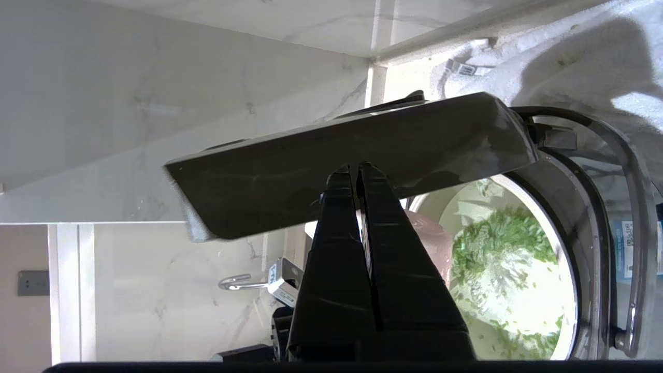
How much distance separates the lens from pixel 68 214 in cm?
65.2

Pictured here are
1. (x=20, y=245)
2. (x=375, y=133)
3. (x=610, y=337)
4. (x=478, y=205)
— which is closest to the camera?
(x=375, y=133)

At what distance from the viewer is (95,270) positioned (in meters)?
1.168

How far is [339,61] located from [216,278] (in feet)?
3.227

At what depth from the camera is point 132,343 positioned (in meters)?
1.258

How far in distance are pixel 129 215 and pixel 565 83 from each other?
0.773m

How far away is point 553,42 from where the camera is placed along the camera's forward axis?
42.3 cm

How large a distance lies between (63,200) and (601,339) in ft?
2.682

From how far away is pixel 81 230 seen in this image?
40.41 inches

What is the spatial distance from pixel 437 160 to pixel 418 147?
0.014 m

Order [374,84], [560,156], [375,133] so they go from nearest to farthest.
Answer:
1. [375,133]
2. [560,156]
3. [374,84]

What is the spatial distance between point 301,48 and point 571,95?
0.561 m

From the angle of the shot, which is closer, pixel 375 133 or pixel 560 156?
pixel 375 133

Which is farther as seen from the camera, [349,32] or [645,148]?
[349,32]

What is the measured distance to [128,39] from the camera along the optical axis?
2.126 feet

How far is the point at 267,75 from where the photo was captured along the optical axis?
0.755m

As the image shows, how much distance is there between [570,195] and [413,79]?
54.5 centimetres

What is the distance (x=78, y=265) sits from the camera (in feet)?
3.358

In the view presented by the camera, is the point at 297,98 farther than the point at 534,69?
Yes

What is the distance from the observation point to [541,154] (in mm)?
287

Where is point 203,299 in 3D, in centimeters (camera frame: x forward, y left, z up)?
(134.7, 50.3, -43.6)

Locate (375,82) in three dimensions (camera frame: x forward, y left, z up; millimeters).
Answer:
(843, -116, 271)

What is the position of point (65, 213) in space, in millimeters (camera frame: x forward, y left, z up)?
(651, 508, -43)
